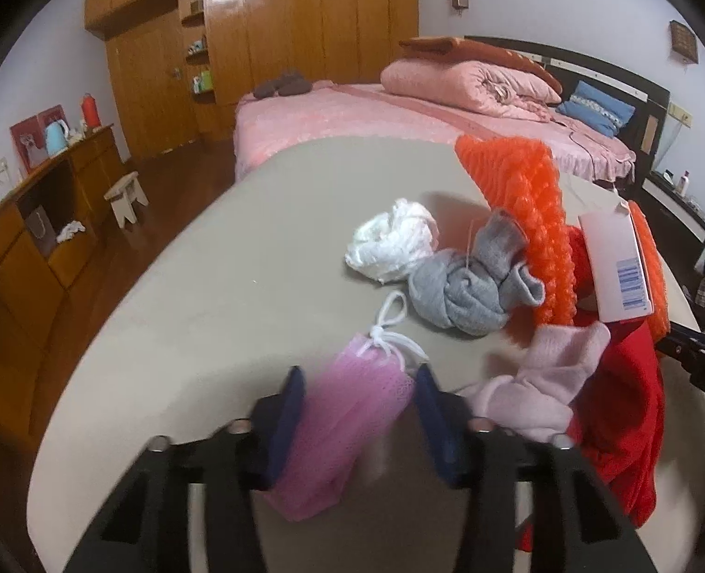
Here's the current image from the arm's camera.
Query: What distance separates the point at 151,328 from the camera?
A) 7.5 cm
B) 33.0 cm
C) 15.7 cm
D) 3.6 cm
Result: C)
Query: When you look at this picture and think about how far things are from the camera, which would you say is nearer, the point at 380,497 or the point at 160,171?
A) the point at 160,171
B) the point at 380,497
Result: B)
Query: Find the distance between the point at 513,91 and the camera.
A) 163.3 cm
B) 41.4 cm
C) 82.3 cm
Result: C)
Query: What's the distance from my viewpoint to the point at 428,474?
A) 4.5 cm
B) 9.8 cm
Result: B)
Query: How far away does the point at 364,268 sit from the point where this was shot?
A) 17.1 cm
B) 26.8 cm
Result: A)
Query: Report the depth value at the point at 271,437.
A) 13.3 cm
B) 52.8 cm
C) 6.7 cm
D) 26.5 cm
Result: C)
